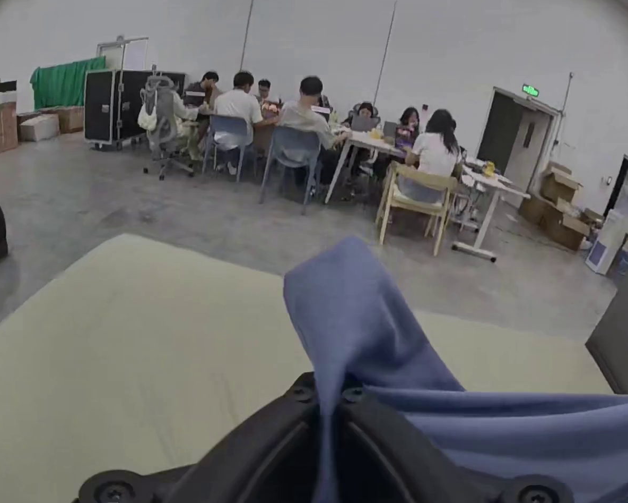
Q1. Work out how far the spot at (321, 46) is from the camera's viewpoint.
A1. roughly 4.34 meters

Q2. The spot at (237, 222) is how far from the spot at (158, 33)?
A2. roughly 5.21 meters

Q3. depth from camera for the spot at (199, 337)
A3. roughly 0.70 meters

